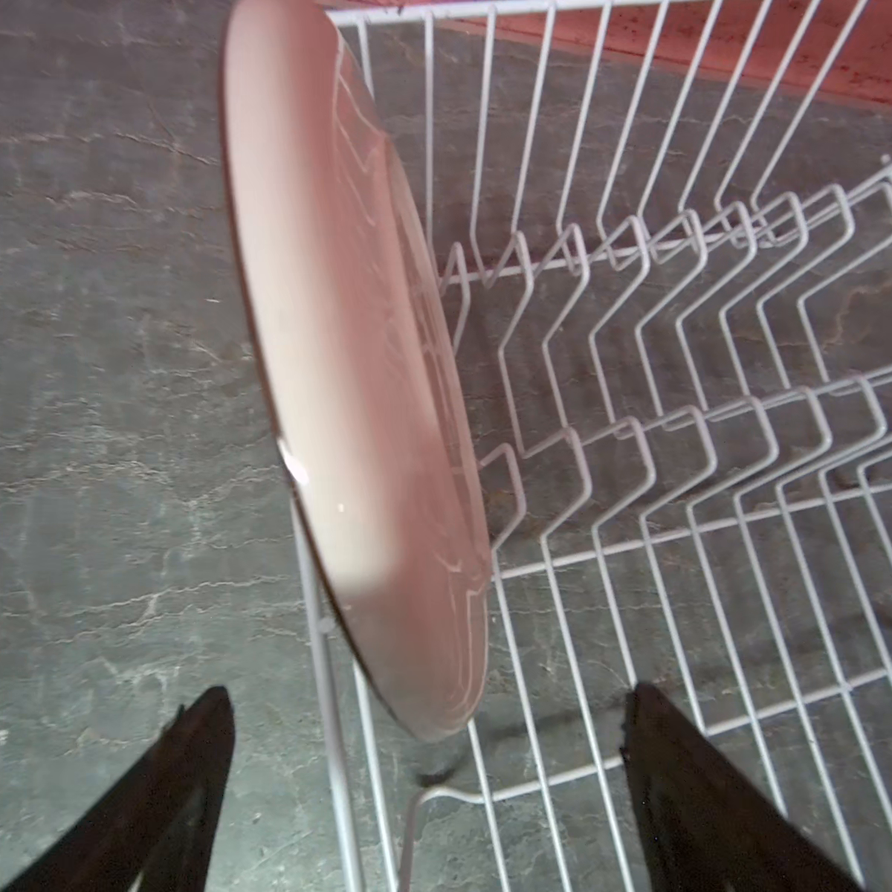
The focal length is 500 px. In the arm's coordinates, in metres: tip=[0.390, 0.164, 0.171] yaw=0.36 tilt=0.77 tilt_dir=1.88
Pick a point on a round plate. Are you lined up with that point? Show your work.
Round plate: pixel (339, 276)
Spot straight below the gripper: (416, 718)
Error right in the picture ≈ -0.013 m
Error up in the picture ≈ 0.065 m
Picture right, in the arm's axes = (cos(yaw), sin(yaw)) = (cos(0.36), sin(0.36)) = (0.936, 0.352)
Picture up, in the arm's axes = (-sin(yaw), cos(yaw)) = (-0.352, 0.936)
Move = error right × picture right + error up × picture up = -0.013 × (0.936, 0.352) + 0.065 × (-0.352, 0.936) = (-0.035, 0.056) m
Goal = tip + move = (0.390, 0.164) + (-0.035, 0.056) = (0.355, 0.220) m
Distance to move = √((-0.035)² + 0.056²) = 0.066 m
Lined up (within 0.02 m)? 0.066 ≥ 0.02, so no
